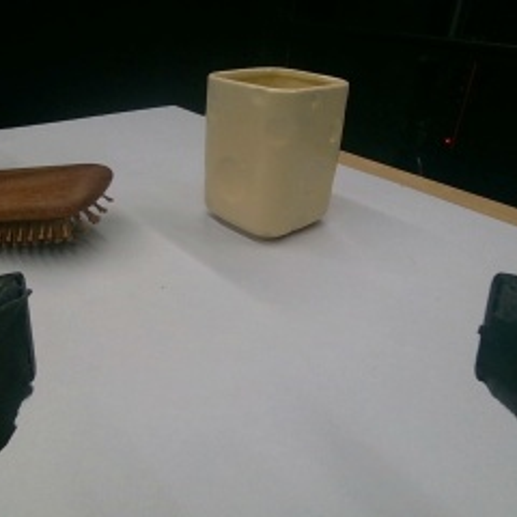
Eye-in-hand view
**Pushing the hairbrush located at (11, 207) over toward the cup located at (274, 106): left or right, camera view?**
right

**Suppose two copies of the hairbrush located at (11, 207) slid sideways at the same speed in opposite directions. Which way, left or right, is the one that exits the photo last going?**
right

